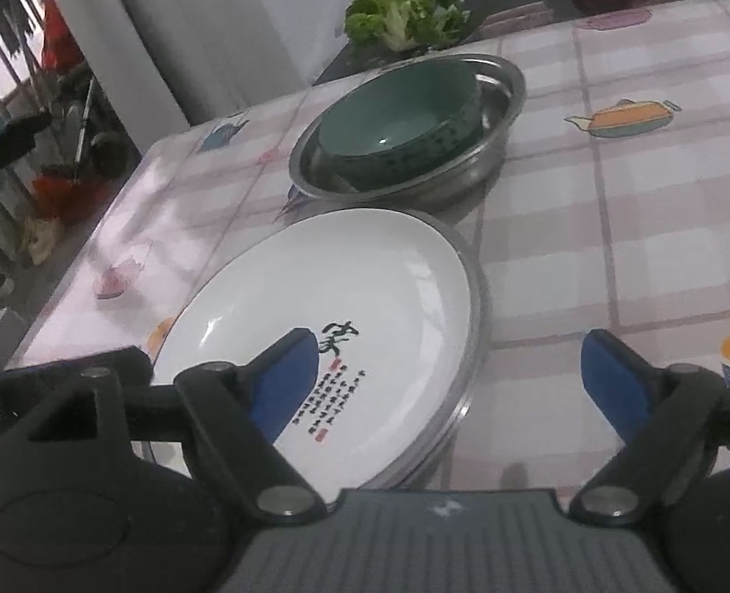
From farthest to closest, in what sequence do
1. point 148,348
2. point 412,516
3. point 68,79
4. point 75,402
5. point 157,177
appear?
1. point 68,79
2. point 157,177
3. point 148,348
4. point 75,402
5. point 412,516

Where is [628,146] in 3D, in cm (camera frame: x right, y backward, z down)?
(16.4, -30.8, -9.1)

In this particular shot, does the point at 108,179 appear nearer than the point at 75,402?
No

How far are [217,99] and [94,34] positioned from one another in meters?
0.485

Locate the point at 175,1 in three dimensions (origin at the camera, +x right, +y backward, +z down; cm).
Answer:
(-66.4, -155.9, -93.7)

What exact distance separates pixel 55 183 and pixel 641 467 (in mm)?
2414

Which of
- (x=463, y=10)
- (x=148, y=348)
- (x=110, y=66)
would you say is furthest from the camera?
(x=110, y=66)

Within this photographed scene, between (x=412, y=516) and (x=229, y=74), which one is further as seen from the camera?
(x=229, y=74)

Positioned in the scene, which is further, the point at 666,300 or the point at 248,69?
the point at 248,69

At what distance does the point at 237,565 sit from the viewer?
5.1 cm

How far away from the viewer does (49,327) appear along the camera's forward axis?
483mm

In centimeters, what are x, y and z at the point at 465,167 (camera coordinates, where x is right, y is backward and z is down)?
(5.7, -30.4, -7.3)

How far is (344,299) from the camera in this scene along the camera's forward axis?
296 millimetres

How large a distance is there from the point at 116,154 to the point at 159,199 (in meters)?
1.949

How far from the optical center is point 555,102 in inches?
14.78

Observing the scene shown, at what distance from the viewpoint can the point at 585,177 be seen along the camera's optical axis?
0.307 m

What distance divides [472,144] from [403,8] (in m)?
0.418

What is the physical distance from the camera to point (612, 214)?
27.9 centimetres

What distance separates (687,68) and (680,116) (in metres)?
0.068

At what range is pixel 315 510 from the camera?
0.200ft

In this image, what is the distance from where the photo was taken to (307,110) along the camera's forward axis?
1.804ft

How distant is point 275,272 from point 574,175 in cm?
19.0

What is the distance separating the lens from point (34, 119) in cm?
181.0
